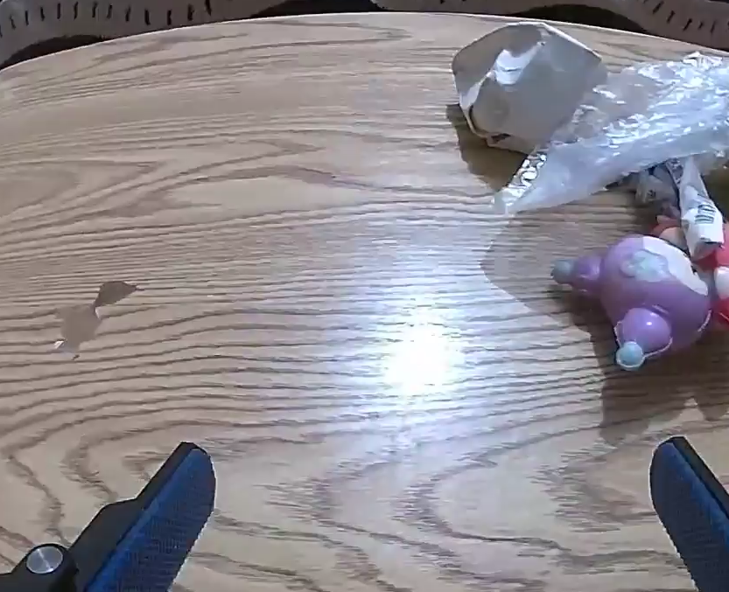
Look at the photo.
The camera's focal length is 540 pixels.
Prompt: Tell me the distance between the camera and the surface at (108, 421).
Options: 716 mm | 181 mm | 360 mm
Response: 181 mm

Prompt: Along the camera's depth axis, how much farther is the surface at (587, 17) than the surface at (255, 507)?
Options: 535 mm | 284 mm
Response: 535 mm

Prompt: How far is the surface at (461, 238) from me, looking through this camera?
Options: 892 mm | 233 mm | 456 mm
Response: 233 mm

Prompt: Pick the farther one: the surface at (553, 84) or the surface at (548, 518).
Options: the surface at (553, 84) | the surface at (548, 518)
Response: the surface at (553, 84)

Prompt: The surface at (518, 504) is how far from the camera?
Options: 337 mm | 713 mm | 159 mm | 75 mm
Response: 159 mm

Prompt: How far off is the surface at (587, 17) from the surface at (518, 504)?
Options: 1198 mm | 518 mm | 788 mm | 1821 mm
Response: 788 mm

